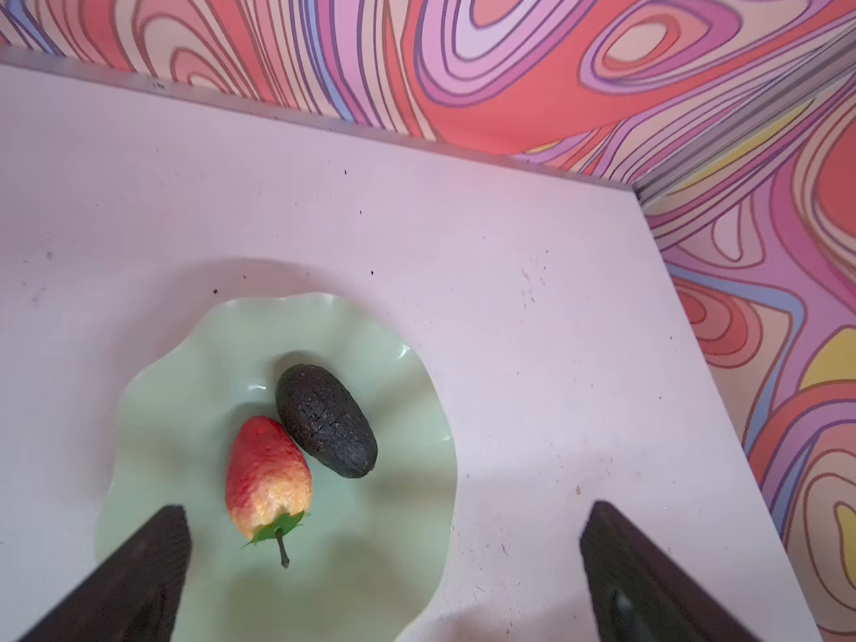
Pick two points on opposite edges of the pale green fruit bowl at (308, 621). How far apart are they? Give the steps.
True span ≈ 21.9 cm
Opposite edges: (111, 487), (455, 487)
Span in the image = 455 − 111 = 344 px
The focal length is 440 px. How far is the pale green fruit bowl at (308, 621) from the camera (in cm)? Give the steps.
Distance = focal length × true span ÷ span in the image = 440 × 21.9 ÷ 344 = 28.0 cm
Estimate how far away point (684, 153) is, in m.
0.695
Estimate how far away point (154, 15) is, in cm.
39.3
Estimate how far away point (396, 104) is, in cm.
53.0
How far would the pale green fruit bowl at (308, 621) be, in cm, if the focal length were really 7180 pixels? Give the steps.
Distance = focal length × true span ÷ span in the image = 7180 × 21.9 ÷ 344 = 457.1 cm
